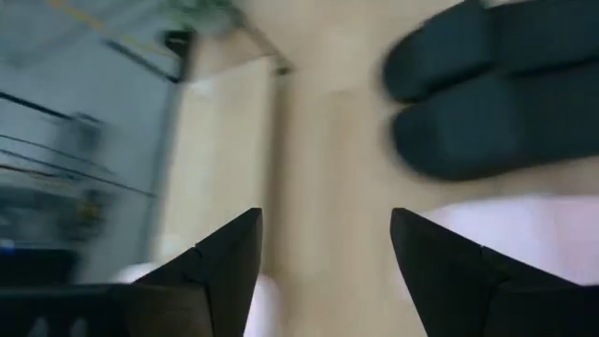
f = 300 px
To reach the black slides at (495, 94), how far do I go left or right, up or down, forward or back? Roughly is fine.
Right by 170 mm / up by 27 mm / forward by 193 mm
